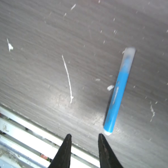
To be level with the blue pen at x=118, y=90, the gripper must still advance 6.1 cm.
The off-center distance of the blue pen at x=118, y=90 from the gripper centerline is 4.7 cm to the right.
